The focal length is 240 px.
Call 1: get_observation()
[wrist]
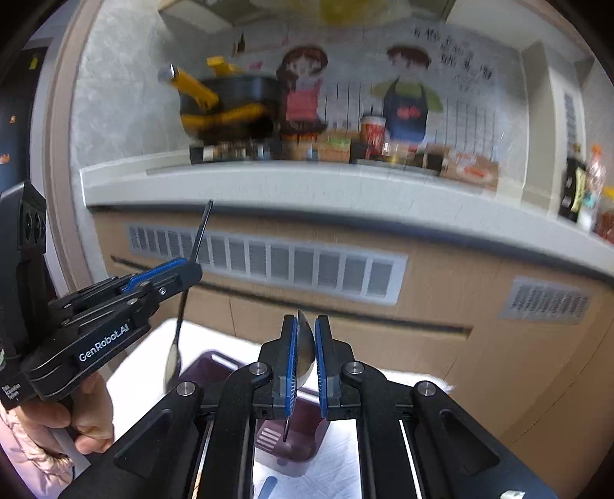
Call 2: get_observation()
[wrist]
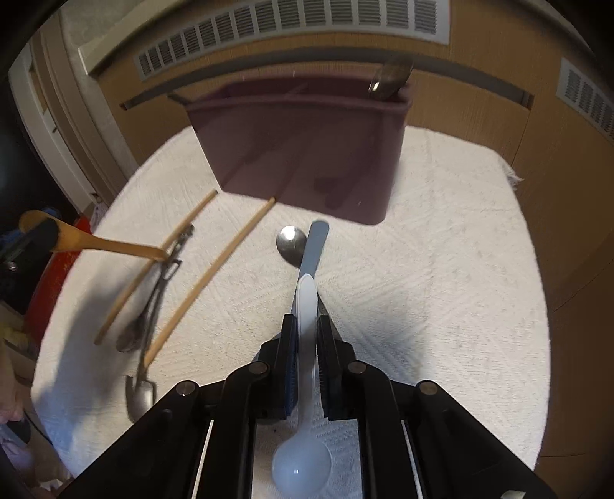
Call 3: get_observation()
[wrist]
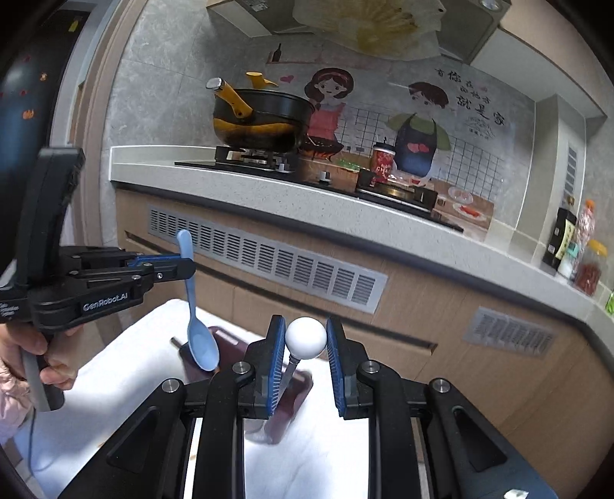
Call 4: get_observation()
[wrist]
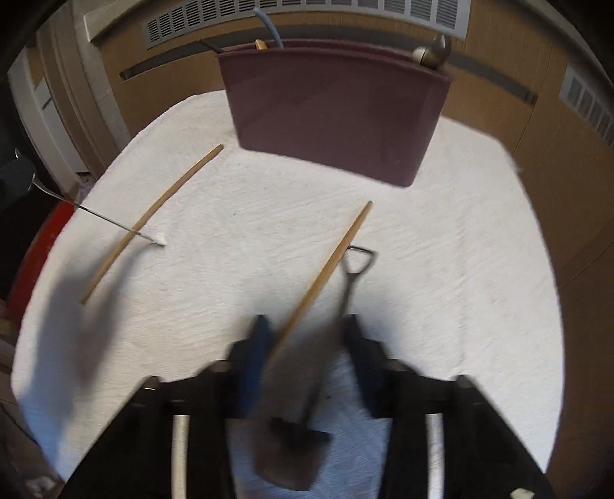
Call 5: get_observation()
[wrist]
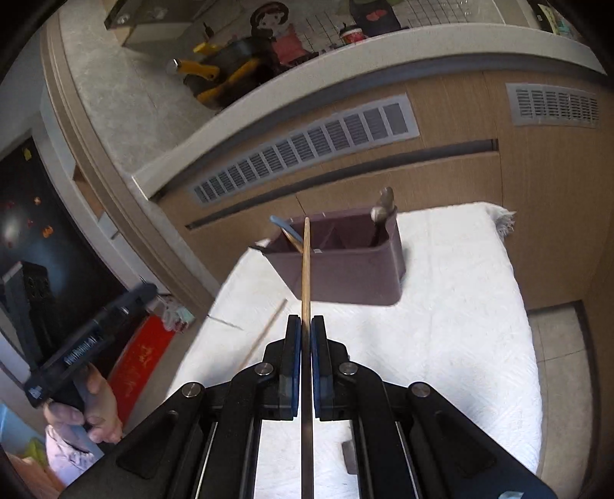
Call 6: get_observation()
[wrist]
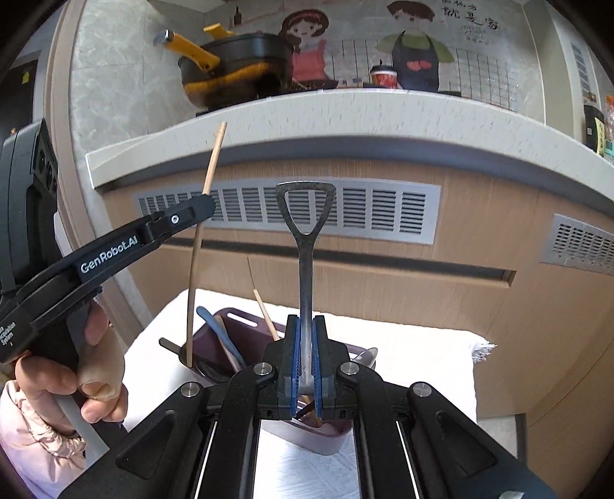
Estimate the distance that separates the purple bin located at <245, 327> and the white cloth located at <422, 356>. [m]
Somewhere around 0.253 metres.
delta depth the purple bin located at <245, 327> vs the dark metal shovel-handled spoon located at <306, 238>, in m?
Around 0.124 metres deeper.
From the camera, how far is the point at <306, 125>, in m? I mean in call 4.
That's 0.169 metres.
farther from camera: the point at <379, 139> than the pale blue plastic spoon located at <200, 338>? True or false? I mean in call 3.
true
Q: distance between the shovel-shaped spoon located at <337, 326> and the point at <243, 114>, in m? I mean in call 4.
Approximately 0.192 metres.
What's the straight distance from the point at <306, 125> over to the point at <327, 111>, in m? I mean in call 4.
My estimate is 0.023 metres.
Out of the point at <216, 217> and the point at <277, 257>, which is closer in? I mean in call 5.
Closer: the point at <277, 257>
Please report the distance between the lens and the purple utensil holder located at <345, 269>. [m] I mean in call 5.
Its depth is about 0.285 metres.
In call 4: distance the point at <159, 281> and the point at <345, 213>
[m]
Around 0.142 metres, point to point.
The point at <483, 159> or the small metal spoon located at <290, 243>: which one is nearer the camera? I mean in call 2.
the small metal spoon located at <290, 243>
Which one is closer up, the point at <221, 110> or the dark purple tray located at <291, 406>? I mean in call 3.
The dark purple tray located at <291, 406> sits closer.
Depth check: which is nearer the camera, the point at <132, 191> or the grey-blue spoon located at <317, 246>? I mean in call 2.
Closer: the grey-blue spoon located at <317, 246>
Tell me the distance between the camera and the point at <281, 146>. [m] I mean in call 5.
It's 0.439 metres away.
